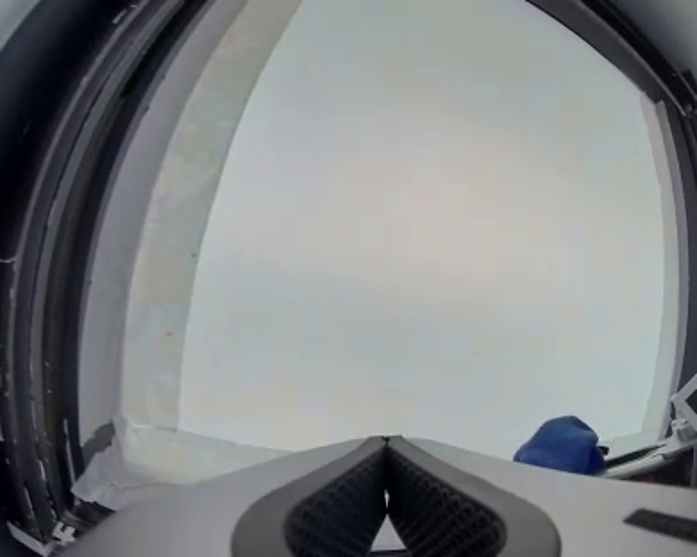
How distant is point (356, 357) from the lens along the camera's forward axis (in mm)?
229

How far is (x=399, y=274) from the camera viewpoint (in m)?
0.235

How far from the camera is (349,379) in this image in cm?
22.7

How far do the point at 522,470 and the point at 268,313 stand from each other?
0.651ft

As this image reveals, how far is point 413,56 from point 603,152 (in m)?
0.311

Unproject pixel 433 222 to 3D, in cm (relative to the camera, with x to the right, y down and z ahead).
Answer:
(7.8, -5.3, 24.0)

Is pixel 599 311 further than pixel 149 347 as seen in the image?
Yes

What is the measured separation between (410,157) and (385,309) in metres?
0.143

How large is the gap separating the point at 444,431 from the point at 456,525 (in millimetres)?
212

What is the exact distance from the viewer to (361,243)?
0.231m

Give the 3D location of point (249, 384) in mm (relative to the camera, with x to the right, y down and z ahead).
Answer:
(-85, 88, 214)

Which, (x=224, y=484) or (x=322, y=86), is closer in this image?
(x=224, y=484)

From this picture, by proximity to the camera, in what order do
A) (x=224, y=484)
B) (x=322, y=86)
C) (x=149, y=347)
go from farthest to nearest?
(x=322, y=86)
(x=149, y=347)
(x=224, y=484)

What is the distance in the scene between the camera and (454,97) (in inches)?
9.94

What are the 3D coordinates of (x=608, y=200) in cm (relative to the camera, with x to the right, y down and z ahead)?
(36.1, -12.1, 27.6)

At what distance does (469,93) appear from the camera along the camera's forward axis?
25.6 cm

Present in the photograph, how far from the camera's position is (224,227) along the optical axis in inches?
8.36

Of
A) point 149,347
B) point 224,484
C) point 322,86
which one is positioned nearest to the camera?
point 224,484

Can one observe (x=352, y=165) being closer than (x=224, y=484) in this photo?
No

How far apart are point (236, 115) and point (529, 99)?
1.119 feet

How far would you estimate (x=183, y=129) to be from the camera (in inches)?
8.23

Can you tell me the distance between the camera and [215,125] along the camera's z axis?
0.214 metres

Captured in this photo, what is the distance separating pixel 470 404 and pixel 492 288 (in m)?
0.124
